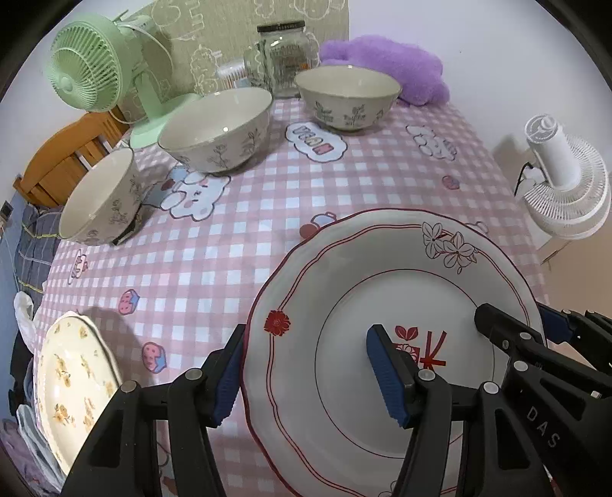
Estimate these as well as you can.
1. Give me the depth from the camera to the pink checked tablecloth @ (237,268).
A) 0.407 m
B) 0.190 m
B)
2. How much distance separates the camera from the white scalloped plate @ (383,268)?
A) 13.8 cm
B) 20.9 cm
A)
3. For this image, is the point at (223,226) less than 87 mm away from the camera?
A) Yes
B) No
B)
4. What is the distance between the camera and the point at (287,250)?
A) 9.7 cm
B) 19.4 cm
B)
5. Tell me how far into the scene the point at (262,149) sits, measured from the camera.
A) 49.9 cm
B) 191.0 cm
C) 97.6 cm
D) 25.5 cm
D)
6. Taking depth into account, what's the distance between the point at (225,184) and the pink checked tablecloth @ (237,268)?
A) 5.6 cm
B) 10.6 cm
B)
